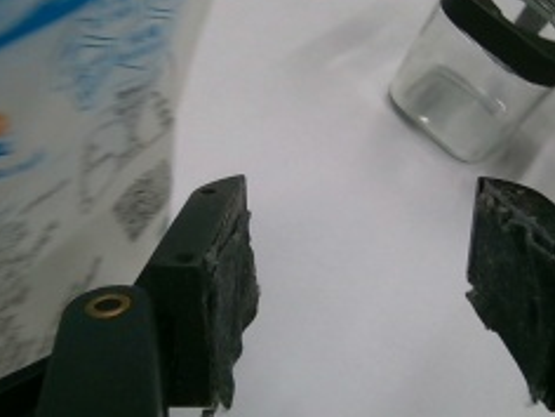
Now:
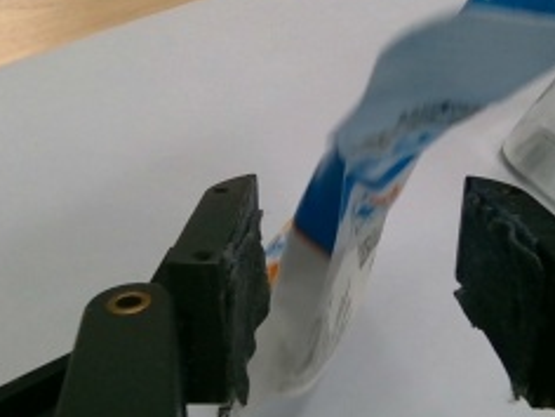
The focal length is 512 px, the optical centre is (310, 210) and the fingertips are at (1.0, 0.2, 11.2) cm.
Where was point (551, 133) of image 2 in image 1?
[449, 71]
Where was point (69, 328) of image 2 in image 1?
out of view
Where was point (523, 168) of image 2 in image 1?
[412, 111]
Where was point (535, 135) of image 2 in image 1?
[429, 74]
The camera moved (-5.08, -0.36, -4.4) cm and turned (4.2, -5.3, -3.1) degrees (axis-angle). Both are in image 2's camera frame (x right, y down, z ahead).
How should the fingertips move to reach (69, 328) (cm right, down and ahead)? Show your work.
Same point in image 1: out of view, so can't triangulate
Depth ≈ 20.9 cm
Right of the camera = (x − centre x) × depth / focal length = (69 − 310) × 20.9 / 512 = -9.8 cm
Down from the camera = (y − centre y) × depth / focal length = (328 − 210) × 20.9 / 512 = 4.8 cm
From the fingertips = (right, down, depth) − fingertips = (-9.8, 4.8, 20.9) − (1.0, 0.2, 11.2) = (-10.8, 4.6, 9.7) cm
Between the fingers? no
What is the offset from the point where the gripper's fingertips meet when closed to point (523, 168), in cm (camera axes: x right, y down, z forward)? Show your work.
Same point in image 1: (412, 111)
Lens distortion: small
Without the rotation = (412, 111) rotated by (-4.2, 5.3, 3.1) degrees = (465, 155)
Shift in x = 465 − 523 = -58 px
Pixels from centre = 465 − 310 = 155 px
Depth = (focal length × move right − pixels from centre × move ahead) / shift = (512 × (-5.08) − 155 × (-4.4)) / (-58) = (-2600.96 − (-682)) / (-58) = -1918.96 / (-58) = 33.1 cm
Right of the camera = (x − centre x) × depth / focal length = (523 − 310) × 33.1 / 512 = 13.8 cm
Down from the camera = (y − centre y) × depth / focal length = (168 − 210) × 33.1 / 512 = -2.7 cm
From the fingertips = (right, down, depth) − fingertips = (13.8, -2.7, 33.1) − (1.0, 0.2, 11.2) = (12.8, -2.9, 21.9) cm
Between the fingers? no
